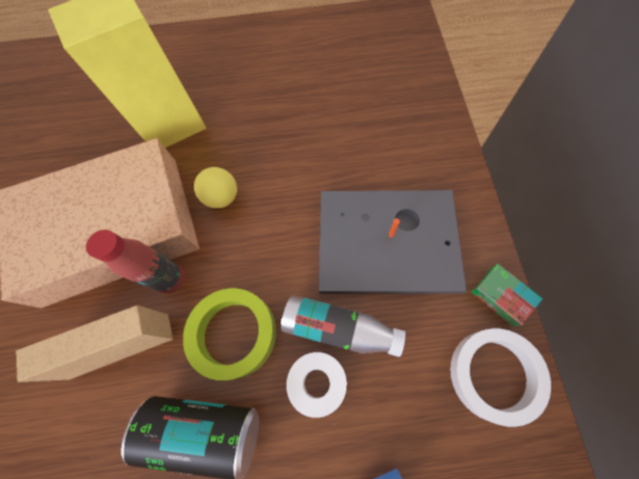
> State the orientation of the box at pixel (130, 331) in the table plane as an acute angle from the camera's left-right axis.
21 degrees
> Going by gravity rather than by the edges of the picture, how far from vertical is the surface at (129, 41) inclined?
0 degrees
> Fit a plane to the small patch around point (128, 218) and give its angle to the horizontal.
0 degrees
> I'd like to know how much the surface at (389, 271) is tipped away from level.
0 degrees
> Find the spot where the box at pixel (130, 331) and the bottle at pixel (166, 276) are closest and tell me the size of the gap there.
3cm
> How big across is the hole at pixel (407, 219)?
3cm
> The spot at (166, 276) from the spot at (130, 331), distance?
8cm
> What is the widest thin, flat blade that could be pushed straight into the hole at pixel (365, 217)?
1cm
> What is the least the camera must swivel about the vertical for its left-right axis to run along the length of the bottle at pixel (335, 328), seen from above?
16 degrees
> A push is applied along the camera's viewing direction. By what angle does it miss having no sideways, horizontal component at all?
22 degrees
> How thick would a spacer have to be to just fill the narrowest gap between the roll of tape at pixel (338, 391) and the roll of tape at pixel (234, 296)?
3cm
